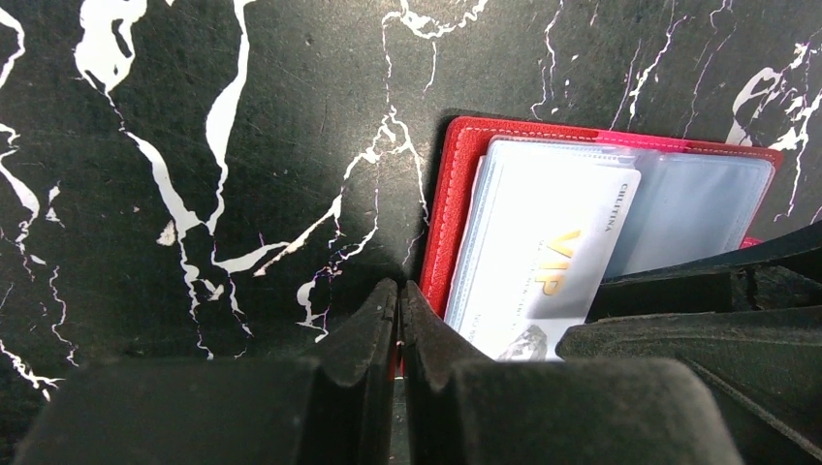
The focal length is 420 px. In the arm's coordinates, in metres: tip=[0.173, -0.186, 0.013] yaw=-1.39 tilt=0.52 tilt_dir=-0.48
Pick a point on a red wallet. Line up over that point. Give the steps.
Red wallet: pixel (469, 133)
Going straight down, the gripper lands at: (395, 284)
Error right in the picture ≈ 0.023 m
Error up in the picture ≈ 0.054 m
Picture right, in the arm's axes = (cos(yaw), sin(yaw)) = (cos(-1.39), sin(-1.39)) = (0.180, -0.984)
Picture up, in the arm's axes = (-sin(yaw), cos(yaw)) = (0.984, 0.180)
Move = error right × picture right + error up × picture up = 0.023 × (0.180, -0.984) + 0.054 × (0.984, 0.180) = (0.057, -0.013) m
Target = tip + move = (0.173, -0.186) + (0.057, -0.013) = (0.230, -0.199) m
Length of the move = √(0.057² + (-0.013)²) = 0.058 m
Lined up already (within 0.02 m)? 0.058 ≥ 0.02, so no
